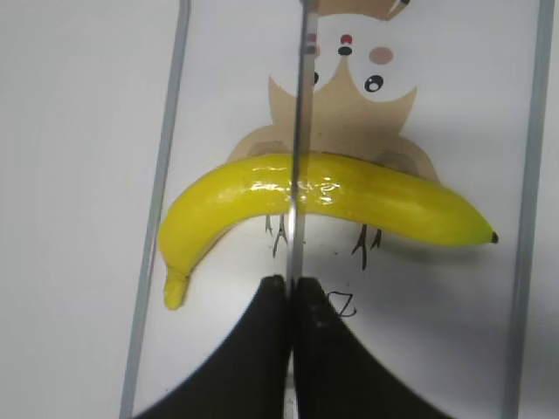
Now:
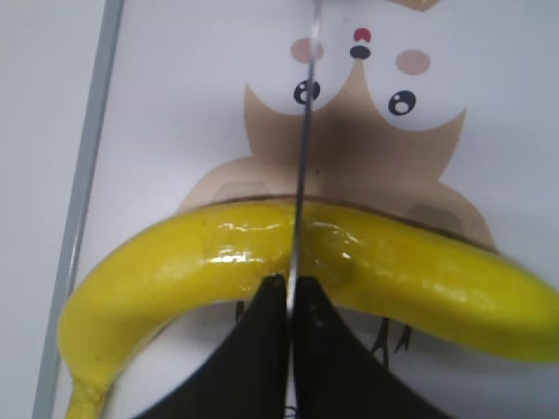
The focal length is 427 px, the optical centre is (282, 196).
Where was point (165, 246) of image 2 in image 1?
[221, 182]
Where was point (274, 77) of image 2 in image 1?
[287, 70]
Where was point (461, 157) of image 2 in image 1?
[415, 119]
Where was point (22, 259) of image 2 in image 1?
[128, 199]
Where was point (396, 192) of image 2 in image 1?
[371, 145]
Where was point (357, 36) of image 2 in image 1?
[343, 40]
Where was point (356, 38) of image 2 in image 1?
[342, 42]
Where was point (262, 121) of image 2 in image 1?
[279, 101]
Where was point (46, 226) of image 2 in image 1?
[142, 177]
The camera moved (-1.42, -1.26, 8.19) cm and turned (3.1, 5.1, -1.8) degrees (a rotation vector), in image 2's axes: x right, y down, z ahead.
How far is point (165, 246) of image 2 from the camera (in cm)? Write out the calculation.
In image 1: (221, 182)
Lens distortion: small
Without the rotation = (221, 182) rotated by (-3.1, -5.1, 1.8) degrees = (182, 203)
Disparity in y = 203 - 246 = -43 px
Pixels from centre = 203 - 196 = 7 px
Depth = (focal length · move down - pixels from centre · move ahead) / disparity = (427 · (-1.26) - 7 · 8.19) / (-43) = (-538.02 - 57.33) / (-43) = -595.35 / (-43) = 13.8 cm
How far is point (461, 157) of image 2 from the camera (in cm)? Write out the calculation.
In image 1: (415, 119)
Lens distortion: small
Without the rotation = (415, 119) rotated by (-3.1, -5.1, 1.8) degrees = (375, 148)
Disparity in x = 375 - 461 = -86 px
Pixels from centre = 375 - 282 = 93 px
Depth = (focal length · move right - pixels from centre · move ahead) / disparity = (427 · (-1.42) - 93 · 8.19) / (-86) = (-606.34 - 761.67) / (-86) = -1368.01 / (-86) = 15.9 cm
